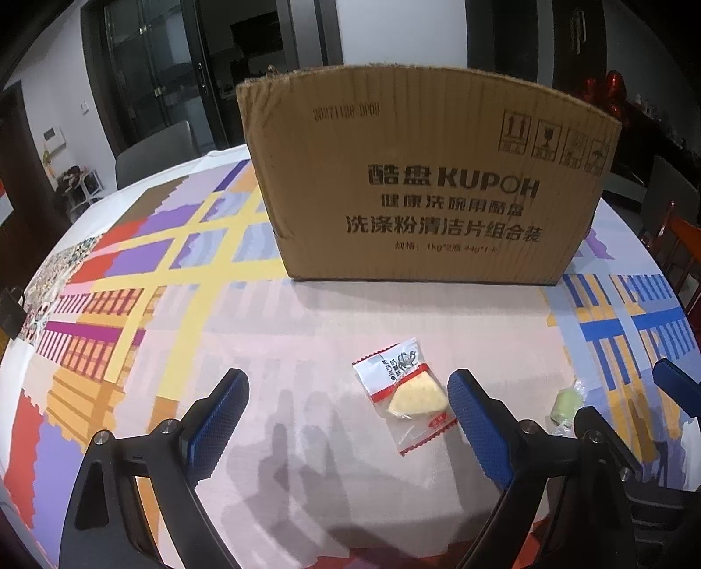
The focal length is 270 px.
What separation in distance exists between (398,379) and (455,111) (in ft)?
0.480

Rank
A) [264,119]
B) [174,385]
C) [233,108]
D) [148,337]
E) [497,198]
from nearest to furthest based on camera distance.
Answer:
1. [264,119]
2. [497,198]
3. [174,385]
4. [148,337]
5. [233,108]

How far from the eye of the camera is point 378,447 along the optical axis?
0.130m

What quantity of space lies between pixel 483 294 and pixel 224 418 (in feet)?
0.616

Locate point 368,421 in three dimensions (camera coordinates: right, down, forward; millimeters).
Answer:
(12, 70, 140)

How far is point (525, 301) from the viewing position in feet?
0.589

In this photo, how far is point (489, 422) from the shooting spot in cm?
7.1

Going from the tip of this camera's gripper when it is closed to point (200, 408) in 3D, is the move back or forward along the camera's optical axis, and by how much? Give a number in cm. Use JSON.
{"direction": "back", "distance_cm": 5.3}

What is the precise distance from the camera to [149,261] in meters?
0.271

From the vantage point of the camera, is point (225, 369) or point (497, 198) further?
point (225, 369)

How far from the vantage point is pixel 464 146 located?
11.3 centimetres

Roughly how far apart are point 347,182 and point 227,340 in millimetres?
138

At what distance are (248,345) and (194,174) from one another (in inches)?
19.26

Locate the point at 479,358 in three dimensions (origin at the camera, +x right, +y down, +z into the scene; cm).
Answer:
(8.6, 3.9, 15.6)

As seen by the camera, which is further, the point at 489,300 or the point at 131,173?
the point at 131,173

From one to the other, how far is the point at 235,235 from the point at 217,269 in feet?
0.180

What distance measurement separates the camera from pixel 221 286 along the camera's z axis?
223mm

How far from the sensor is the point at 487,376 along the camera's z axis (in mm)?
148

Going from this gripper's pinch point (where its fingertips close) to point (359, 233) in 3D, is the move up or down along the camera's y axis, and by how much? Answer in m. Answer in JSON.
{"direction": "up", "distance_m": 0.076}

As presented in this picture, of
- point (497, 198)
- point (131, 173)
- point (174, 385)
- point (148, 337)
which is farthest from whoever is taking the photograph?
point (131, 173)

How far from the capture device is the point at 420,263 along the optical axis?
0.602ft

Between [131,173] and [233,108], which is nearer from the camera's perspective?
[131,173]

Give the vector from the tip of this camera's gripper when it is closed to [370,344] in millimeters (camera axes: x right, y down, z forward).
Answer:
(16, -5, 43)

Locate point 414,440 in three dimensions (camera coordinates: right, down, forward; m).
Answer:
(0.037, 0.078, 0.128)

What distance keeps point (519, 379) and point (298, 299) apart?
16.9 cm

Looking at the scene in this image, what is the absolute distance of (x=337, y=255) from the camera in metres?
0.187

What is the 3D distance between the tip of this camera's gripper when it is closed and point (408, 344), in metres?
0.048
